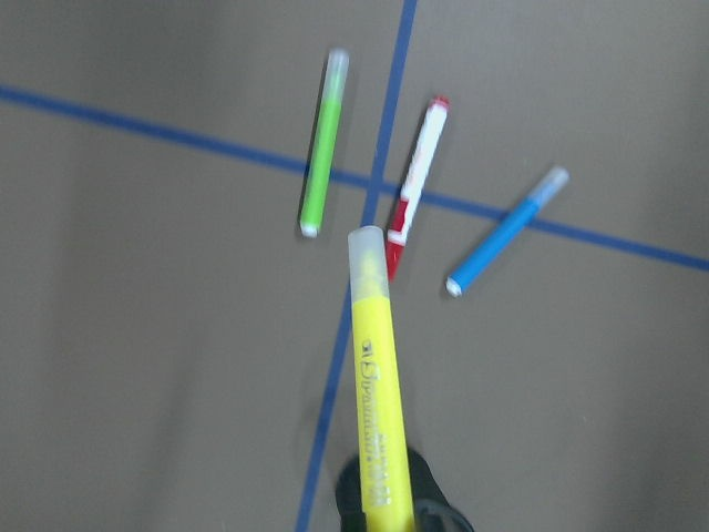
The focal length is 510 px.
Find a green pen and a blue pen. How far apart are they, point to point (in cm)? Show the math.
Green pen: pixel (338, 61), depth ~ 39.2 cm
Blue pen: pixel (555, 180), depth ~ 42.3 cm
Difference in the image plane ~ 19.7 cm
Depth difference = 42.3 - 39.2 = 3.1 cm
Total distance = sqrt(difference in the image plane**2 + depth difference**2) = sqrt(19.7**2 + 3.1**2) = 19.9 cm
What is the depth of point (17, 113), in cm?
35.9
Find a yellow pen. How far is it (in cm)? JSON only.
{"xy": [388, 504], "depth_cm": 15.2}
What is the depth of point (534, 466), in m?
0.430
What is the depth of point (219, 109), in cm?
38.1
